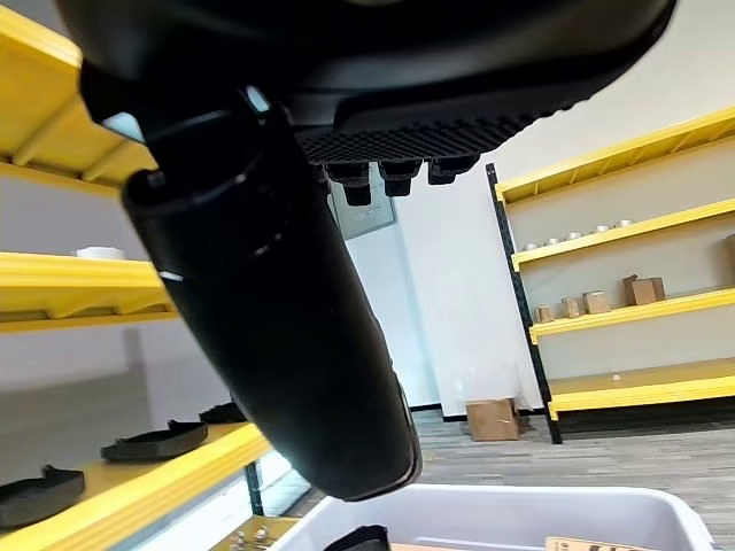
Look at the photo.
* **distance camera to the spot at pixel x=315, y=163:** 8 centimeters
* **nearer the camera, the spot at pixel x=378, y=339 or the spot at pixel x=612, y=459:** the spot at pixel x=378, y=339
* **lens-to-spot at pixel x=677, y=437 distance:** 144 centimeters
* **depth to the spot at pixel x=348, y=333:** 6 centimeters
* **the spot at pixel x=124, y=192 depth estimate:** 5 centimeters
